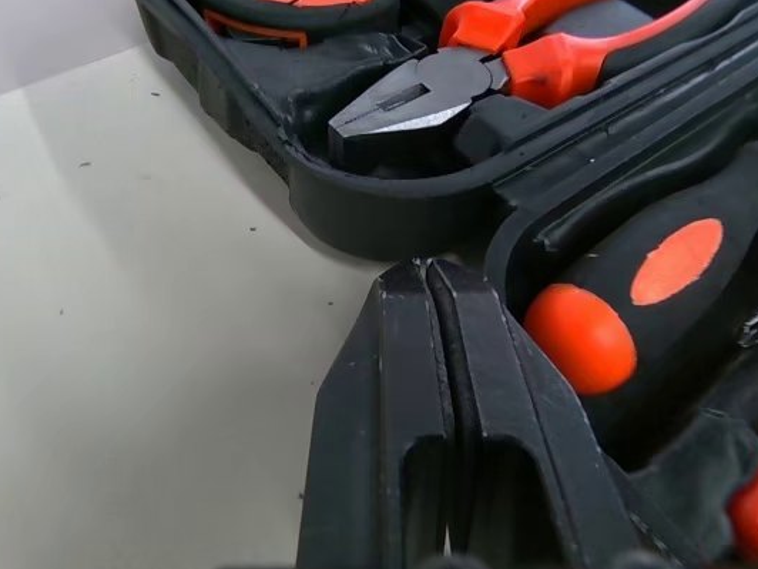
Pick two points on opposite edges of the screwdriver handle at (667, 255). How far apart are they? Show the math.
Real size ≈ 2.1 cm
Edges: (634, 217), (709, 304)
Size in the image = √((709 - 634)² + (304 - 217)²) = 115 px
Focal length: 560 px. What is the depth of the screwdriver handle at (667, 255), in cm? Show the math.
Depth = focal length · real size / size in the image = 560 · 2.1 / 115 = 10.2 cm
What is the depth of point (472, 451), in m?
0.060
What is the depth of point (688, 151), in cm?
12.8
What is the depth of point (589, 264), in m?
0.103
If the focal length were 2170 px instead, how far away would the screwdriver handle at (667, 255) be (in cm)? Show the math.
Depth = focal length · real size / size in the image = 2170 · 2.1 / 115 = 39.6 cm
